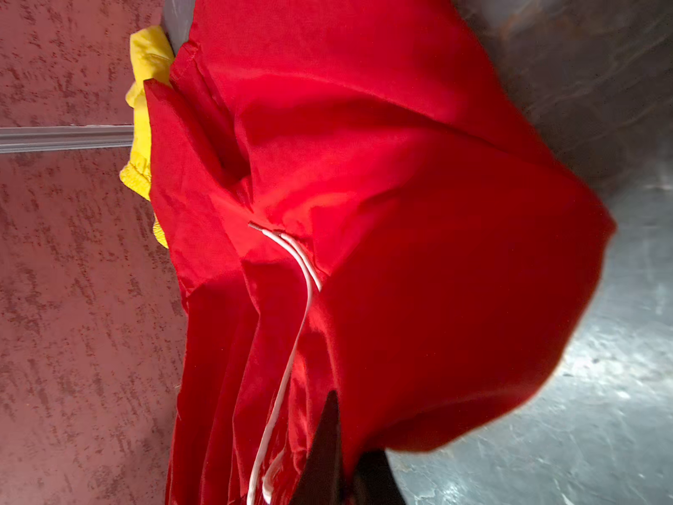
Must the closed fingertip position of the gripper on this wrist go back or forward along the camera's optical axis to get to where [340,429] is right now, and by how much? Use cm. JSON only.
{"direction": "back", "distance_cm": 2.2}

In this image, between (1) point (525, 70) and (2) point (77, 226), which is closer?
(1) point (525, 70)

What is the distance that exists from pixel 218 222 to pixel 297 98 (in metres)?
0.184

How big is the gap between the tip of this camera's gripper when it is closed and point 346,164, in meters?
0.109

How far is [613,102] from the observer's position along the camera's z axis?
0.331 ft

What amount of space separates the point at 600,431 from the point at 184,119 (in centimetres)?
38.4

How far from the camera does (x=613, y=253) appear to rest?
11.2 centimetres

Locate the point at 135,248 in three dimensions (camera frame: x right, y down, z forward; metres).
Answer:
(-0.493, -0.011, 0.705)

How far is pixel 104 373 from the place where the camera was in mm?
642

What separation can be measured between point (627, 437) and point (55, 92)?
839 millimetres

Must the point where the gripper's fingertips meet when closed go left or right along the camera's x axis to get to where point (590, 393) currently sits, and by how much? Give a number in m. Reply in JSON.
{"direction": "right", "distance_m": 0.119}

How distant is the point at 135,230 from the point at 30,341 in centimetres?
27.7

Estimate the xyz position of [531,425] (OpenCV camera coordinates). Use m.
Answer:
(0.109, 0.090, 0.158)

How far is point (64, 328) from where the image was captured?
24.14 inches

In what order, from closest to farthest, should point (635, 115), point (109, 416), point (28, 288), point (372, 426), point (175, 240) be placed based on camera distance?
point (372, 426) < point (635, 115) < point (175, 240) < point (28, 288) < point (109, 416)

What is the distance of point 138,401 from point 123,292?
239mm

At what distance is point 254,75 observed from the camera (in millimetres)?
194

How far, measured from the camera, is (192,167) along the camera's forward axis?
0.294 metres

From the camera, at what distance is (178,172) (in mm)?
318

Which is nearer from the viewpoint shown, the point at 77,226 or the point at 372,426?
the point at 372,426

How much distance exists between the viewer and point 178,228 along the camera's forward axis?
354mm

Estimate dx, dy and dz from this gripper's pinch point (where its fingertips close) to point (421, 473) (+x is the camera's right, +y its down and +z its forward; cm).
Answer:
(7.1, 12.6, 14.6)

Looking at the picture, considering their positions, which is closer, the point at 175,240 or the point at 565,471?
the point at 565,471

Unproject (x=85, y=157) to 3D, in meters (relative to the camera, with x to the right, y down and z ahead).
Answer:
(-0.586, -0.209, 0.669)

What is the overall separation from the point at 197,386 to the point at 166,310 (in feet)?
1.576

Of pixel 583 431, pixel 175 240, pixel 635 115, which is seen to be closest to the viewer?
pixel 635 115

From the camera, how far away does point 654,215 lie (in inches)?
3.97
